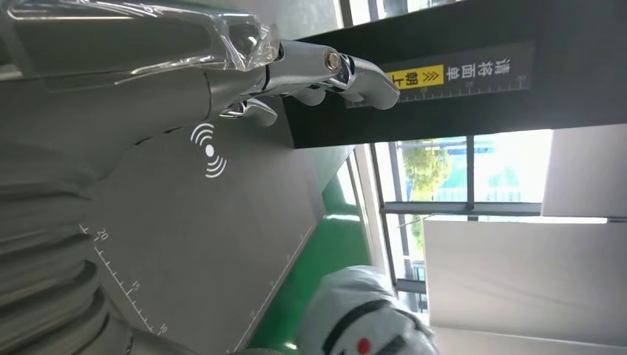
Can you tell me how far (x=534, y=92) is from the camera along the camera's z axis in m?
0.315

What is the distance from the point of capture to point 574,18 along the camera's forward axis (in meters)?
0.277

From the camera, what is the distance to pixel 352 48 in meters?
0.372

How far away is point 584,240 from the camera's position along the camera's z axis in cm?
186.3

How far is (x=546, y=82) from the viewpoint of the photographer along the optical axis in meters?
0.308

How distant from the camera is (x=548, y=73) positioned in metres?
0.304
